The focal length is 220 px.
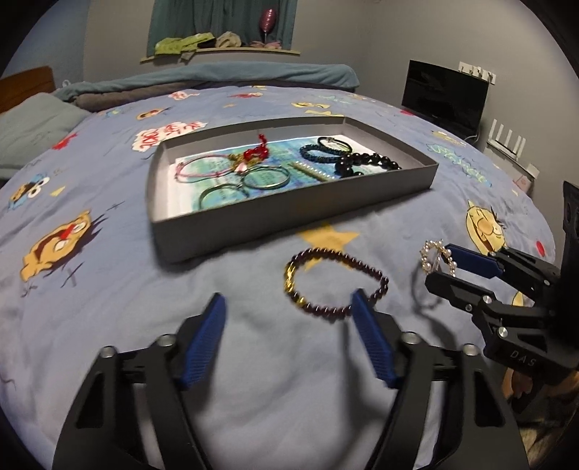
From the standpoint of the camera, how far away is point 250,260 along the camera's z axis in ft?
0.468

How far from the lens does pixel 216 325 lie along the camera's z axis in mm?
95

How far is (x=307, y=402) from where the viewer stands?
96 mm

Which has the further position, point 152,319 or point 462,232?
point 462,232

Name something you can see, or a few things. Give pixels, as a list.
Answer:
- dark bead bracelet [335, 280]

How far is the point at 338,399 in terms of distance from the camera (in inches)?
3.89

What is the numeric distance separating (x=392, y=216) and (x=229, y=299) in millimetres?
157

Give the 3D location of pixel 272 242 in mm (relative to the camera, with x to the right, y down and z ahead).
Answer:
(-12, 2, 155)

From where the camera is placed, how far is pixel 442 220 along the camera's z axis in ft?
0.642

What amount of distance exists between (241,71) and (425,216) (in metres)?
1.192

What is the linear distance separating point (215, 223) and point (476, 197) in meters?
0.351

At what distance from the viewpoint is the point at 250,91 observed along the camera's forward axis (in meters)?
0.770

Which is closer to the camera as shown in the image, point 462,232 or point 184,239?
point 184,239

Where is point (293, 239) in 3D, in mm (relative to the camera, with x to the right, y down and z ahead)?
(3, 0, 159)

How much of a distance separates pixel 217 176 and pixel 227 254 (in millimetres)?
115

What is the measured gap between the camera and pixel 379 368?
7.3 cm

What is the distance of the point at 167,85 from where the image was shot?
77.3 centimetres

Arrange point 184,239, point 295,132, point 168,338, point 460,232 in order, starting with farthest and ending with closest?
point 295,132, point 460,232, point 184,239, point 168,338
